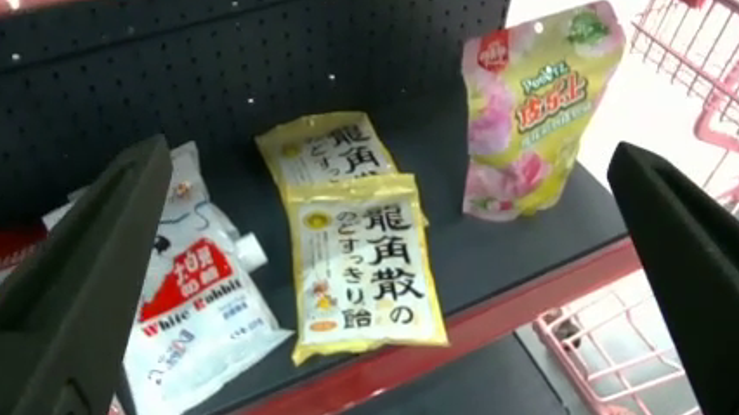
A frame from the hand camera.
**How far off is the spot at x=245, y=313 from whoever took this picture? Answer in a sentence.**
The depth is 487 millimeters.

**How far off is the spot at x=642, y=313 from whoever took this picture? Answer in a sentence.**
The depth is 1089 millimeters.

**How far off is the spot at x=427, y=153 from whoever took this picture? Answer in a sentence.**
The depth is 650 millimeters.

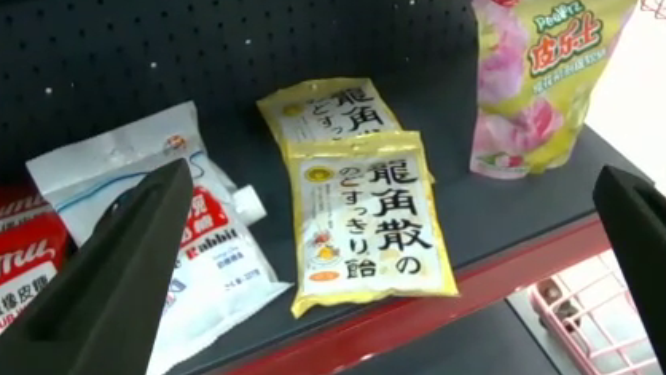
**How far off is the spot at x=80, y=319 from whoever took this picture? Answer in a sentence.**
The depth is 83 millimeters.

**How far off is the spot at x=346, y=174 from whoever took this picture? Answer in a sentence.**
The depth is 492 millimeters.

**How far off is the spot at x=474, y=342 from whoever took this picture? Answer in a sentence.**
The depth is 812 millimeters.

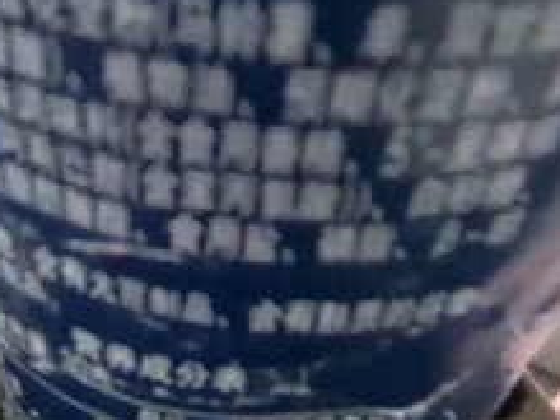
**How far off is the spot at x=176, y=268 from whoever took this picture? Answer in a sentence.**
The depth is 50 millimeters.

**How far off is the spot at x=515, y=217 from whoever took this picture? Answer in a sentence.**
The depth is 51 millimeters.

**How far off is the spot at x=380, y=90 from whoever took this picture? Answer in a sentence.**
The depth is 42 millimeters.

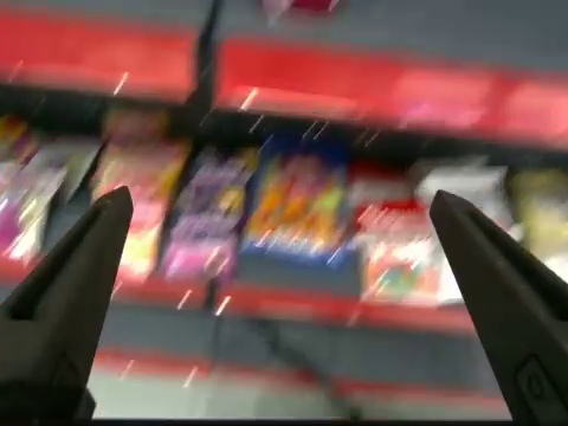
**How far off is the spot at x=272, y=281 from whoever took this picture? Answer in a sentence.**
The depth is 600 millimeters.

**How far off is the spot at x=236, y=236 from whoever took this picture? Answer in a sentence.**
The depth is 618 millimeters.

**How far off is the spot at x=233, y=286 from whoever took this picture? Answer in a sentence.**
The depth is 589 millimeters.

